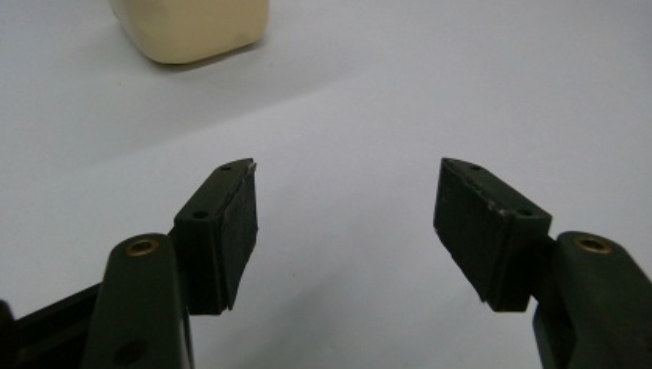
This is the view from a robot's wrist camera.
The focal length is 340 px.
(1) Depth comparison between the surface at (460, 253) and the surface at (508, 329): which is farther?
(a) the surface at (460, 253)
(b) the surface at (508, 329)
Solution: b
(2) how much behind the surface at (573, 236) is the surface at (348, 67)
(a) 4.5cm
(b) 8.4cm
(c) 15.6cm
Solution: c
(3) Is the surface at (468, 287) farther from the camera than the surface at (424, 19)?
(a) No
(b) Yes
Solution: a
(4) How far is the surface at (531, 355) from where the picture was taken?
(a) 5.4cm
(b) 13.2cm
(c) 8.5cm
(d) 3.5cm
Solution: b
